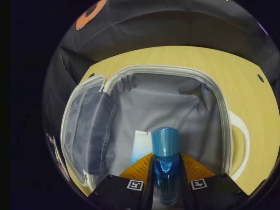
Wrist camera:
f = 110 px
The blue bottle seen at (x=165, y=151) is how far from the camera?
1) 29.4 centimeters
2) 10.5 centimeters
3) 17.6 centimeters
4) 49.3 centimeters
2
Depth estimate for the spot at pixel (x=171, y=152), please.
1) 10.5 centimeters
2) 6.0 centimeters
1
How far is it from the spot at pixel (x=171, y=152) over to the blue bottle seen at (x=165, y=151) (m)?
0.007 meters
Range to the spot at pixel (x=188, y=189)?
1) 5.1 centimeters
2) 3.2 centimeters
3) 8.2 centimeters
1
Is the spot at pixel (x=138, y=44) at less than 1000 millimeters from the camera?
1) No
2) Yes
2
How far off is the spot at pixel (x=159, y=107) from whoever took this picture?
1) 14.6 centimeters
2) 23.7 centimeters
2
